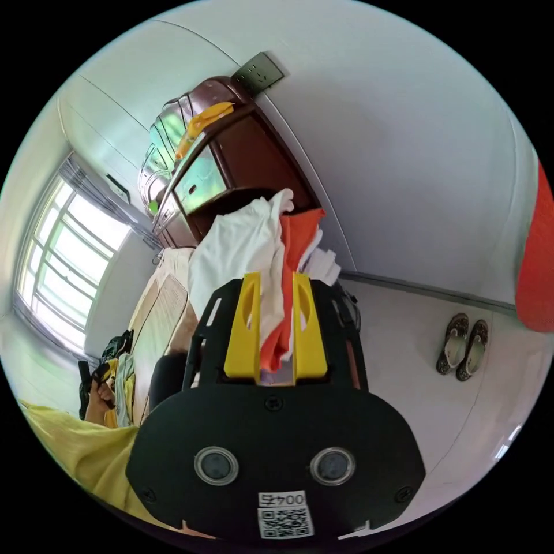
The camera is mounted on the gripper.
please estimate depth for the point at column 371, row 374 about 20.3 inches
how far away is the point at column 399, row 242 from the camera in this shot about 17.0 inches
Which sits closer to the camera, the point at column 274, row 286 or the point at column 388, row 359, in this frame? the point at column 274, row 286
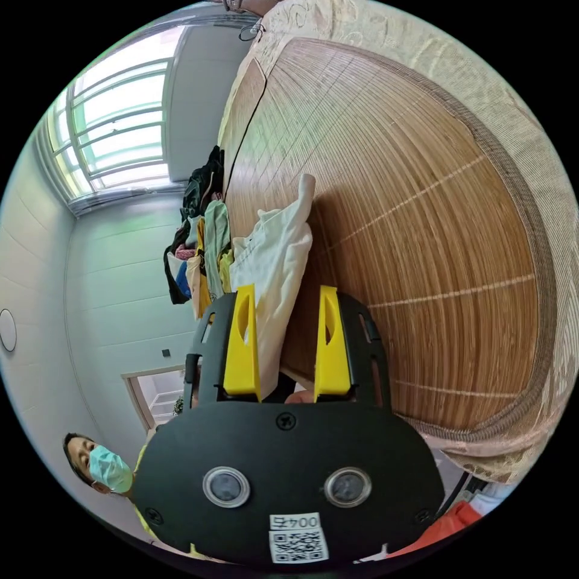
please estimate depth for the point at column 234, row 354 about 2.8 inches
how far away is the point at column 249, row 187 from the camera in this shot about 15.6 inches
Which sits closer to the camera, the point at column 436, row 304 or the point at column 150, row 344, in this frame? the point at column 436, row 304
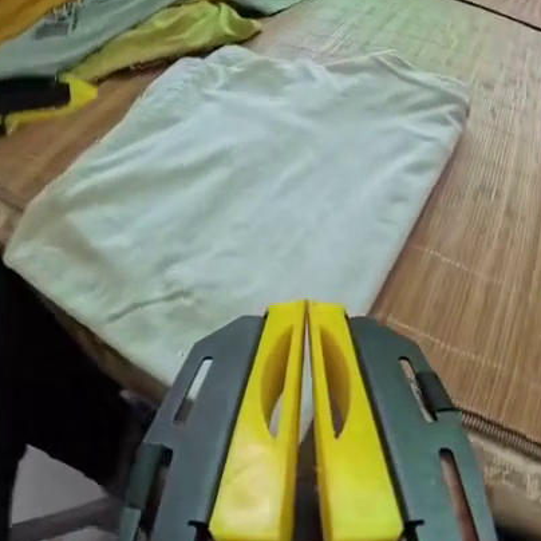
please estimate depth for the point at column 233, row 119 about 12.7 inches
how far away is the point at column 489, row 251 from the camera in this shot about 9.5 inches
Which sits closer to the camera, the point at column 182, row 263 or the point at column 513, row 95, in this frame? the point at column 182, row 263
